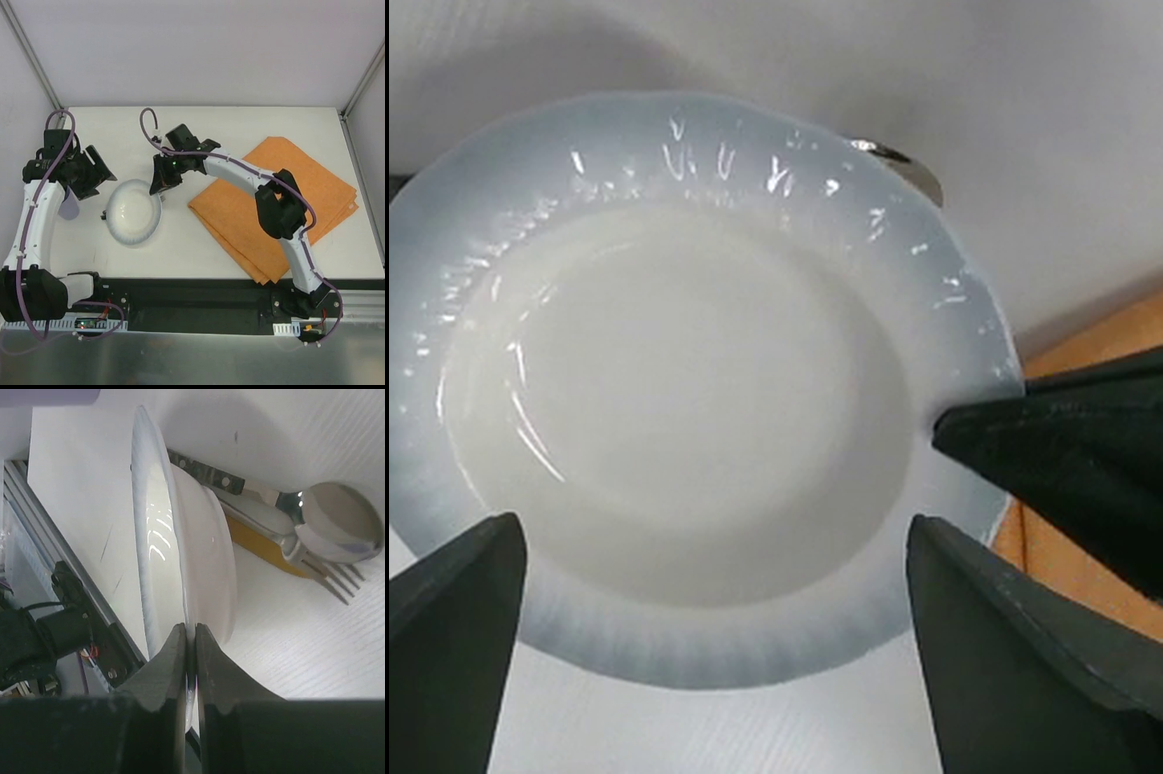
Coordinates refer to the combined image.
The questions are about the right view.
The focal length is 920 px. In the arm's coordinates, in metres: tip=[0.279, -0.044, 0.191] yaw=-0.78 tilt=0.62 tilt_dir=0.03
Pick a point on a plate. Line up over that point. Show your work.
Plate: pixel (670, 382)
Spot straight below the gripper: (485, 301)
Error right in the picture ≈ 0.058 m
Error up in the picture ≈ -0.036 m
Picture right, in the arm's axes = (cos(yaw), sin(yaw)) = (cos(-0.78), sin(-0.78)) = (0.711, -0.703)
Picture up, in the arm's axes = (-sin(yaw), cos(yaw)) = (0.703, 0.711)
Move = error right × picture right + error up × picture up = 0.058 × (0.711, -0.703) + (-0.036) × (0.703, 0.711) = (0.016, -0.066) m
New position = tip + move = (0.279, -0.044) + (0.016, -0.066) = (0.295, -0.110) m
Distance to move = √(0.016² + (-0.066)²) = 0.068 m
Lined up before the move (within 0.02 m)? 0.068 ≥ 0.02, so no
